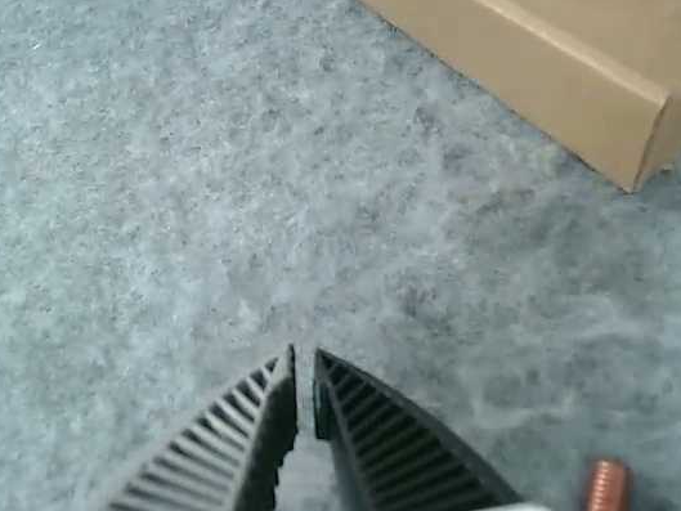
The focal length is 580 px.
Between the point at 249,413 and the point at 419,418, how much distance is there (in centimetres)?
2.9

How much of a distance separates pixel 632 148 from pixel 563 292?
40 millimetres

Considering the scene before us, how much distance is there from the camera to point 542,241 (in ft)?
0.522

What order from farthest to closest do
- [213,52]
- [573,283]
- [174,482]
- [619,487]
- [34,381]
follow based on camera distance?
[213,52] > [34,381] > [573,283] > [619,487] > [174,482]

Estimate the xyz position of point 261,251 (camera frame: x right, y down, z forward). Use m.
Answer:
(-0.024, -0.001, 0.180)

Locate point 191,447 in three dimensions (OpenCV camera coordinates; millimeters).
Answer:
(-24, 30, 92)

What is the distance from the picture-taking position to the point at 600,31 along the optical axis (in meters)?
0.178

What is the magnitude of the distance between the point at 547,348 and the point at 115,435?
0.403ft

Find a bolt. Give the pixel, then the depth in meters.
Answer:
[603,509], 0.126 meters

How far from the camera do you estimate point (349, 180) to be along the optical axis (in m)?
0.182

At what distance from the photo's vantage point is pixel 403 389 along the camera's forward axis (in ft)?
0.502

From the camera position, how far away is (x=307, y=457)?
0.151 meters

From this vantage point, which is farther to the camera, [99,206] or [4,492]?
[99,206]

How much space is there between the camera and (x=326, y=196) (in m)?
0.182

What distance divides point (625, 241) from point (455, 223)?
0.045 m

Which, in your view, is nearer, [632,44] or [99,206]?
[632,44]

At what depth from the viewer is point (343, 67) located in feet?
0.657

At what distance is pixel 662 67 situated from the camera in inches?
6.59
